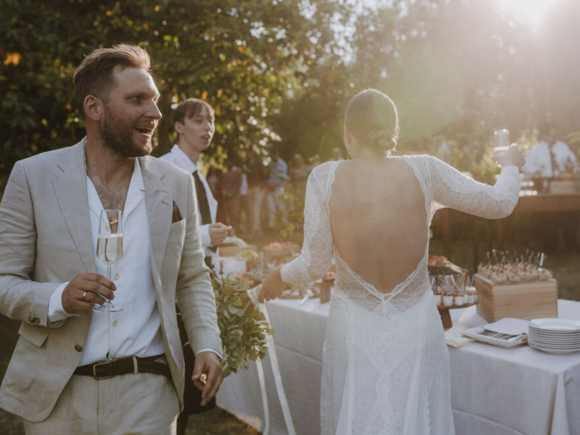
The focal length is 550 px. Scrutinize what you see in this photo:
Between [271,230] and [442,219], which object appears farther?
[271,230]

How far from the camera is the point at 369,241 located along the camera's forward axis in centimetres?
231

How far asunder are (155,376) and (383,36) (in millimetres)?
7010

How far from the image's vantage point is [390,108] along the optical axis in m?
2.37

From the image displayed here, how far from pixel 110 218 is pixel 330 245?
42.8 inches

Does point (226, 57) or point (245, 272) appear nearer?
point (245, 272)

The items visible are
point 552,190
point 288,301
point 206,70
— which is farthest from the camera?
point 552,190

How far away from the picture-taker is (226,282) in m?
3.03

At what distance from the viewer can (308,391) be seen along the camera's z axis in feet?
11.5

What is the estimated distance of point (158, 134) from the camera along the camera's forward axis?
652 centimetres

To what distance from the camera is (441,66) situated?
1723 centimetres

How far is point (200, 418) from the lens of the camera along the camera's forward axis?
4.61 metres

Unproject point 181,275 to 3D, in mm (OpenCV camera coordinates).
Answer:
(-409, 220, 2064)

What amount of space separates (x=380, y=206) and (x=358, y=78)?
37.1 ft

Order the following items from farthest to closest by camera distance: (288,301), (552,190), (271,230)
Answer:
(271,230), (552,190), (288,301)

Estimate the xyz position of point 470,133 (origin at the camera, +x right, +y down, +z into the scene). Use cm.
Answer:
(590, -275, 1781)

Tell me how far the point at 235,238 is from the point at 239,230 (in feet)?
31.2

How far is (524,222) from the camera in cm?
1162

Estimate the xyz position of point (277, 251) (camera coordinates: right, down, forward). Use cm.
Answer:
(-10, 28, 450)

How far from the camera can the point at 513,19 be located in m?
16.3

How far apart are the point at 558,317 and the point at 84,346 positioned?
2721mm

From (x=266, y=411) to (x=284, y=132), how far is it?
2410 cm

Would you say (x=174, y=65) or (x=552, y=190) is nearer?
(x=174, y=65)
